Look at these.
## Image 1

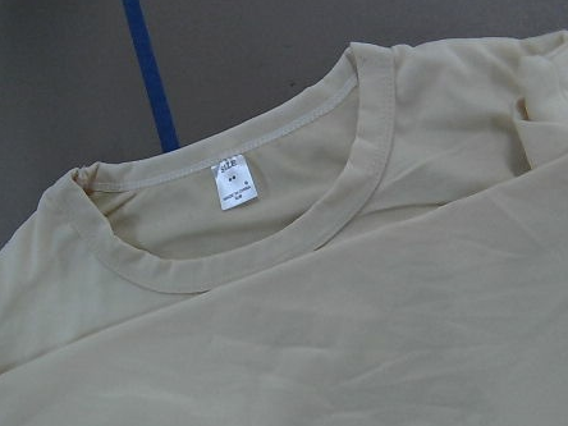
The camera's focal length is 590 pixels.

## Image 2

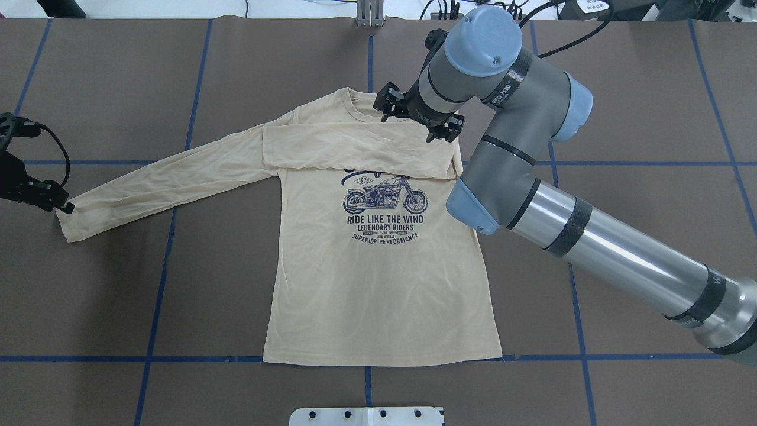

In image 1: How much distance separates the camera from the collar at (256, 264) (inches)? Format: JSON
{"result_in": 11.8}
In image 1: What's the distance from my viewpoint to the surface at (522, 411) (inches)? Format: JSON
{"result_in": 9.8}
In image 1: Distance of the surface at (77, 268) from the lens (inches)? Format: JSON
{"result_in": 12.9}
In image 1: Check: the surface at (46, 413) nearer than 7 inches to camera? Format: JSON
{"result": false}
